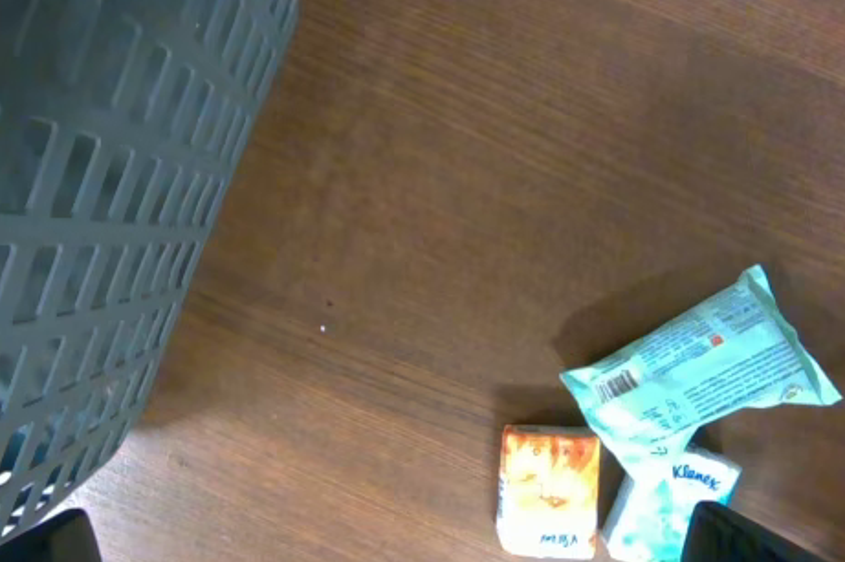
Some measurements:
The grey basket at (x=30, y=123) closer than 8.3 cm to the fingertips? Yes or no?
no
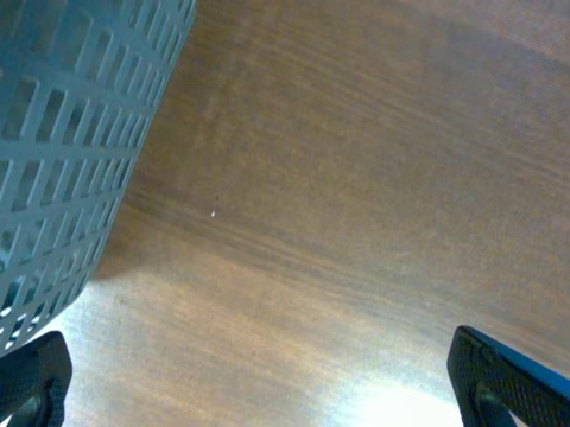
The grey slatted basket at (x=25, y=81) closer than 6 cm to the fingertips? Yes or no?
no
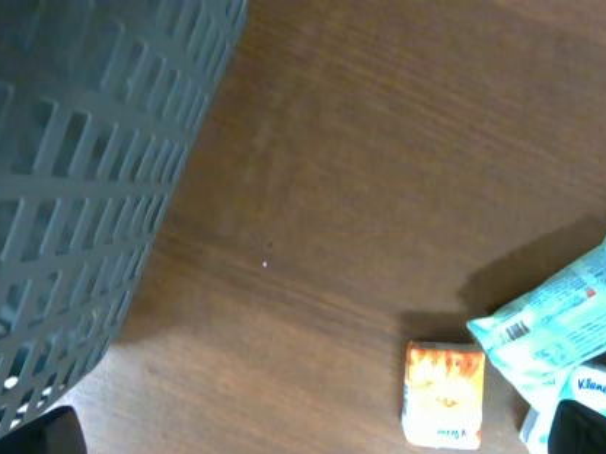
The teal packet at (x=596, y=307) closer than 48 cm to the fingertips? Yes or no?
yes
